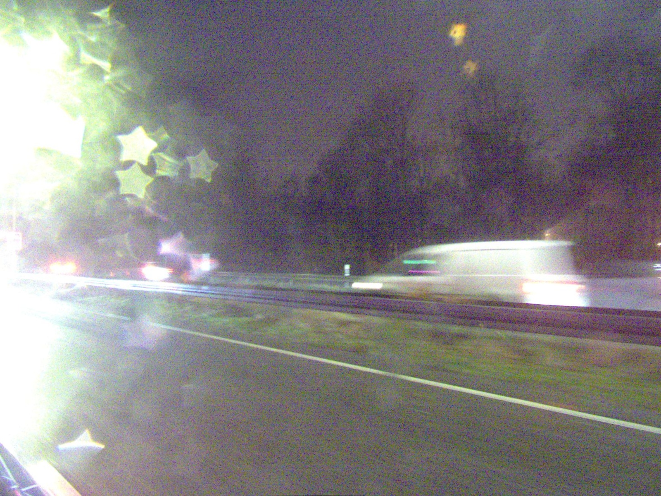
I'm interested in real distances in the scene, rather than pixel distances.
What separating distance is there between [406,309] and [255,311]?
4120 mm

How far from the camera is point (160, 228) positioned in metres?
35.7

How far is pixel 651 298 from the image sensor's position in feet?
32.4

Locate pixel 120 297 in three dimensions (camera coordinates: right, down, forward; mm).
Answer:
(-6963, 1584, 13502)

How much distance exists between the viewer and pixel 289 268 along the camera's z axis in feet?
96.6

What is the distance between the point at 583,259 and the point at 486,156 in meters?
22.2

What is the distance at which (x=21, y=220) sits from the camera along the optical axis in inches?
920

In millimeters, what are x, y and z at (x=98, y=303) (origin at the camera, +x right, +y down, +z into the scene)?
(-7427, 1729, 13054)

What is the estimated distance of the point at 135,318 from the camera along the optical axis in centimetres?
1001

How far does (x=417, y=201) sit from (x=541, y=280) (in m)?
45.6

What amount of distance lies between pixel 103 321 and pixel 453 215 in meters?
56.9

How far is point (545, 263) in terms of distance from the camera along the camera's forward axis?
8.05 meters

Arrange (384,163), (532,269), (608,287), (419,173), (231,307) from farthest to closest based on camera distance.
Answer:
(419,173) → (384,163) → (231,307) → (532,269) → (608,287)

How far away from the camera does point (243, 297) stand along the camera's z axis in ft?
30.5

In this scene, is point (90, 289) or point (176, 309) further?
point (90, 289)

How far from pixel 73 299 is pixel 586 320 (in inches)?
619

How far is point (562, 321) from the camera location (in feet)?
17.0

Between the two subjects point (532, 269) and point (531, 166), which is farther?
point (531, 166)

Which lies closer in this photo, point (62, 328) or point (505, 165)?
point (62, 328)

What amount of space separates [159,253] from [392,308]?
1562 inches

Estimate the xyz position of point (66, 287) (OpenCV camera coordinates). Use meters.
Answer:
(-11.17, 1.59, 17.21)

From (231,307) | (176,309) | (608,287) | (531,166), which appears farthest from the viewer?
(531,166)

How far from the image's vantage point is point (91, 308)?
469 inches
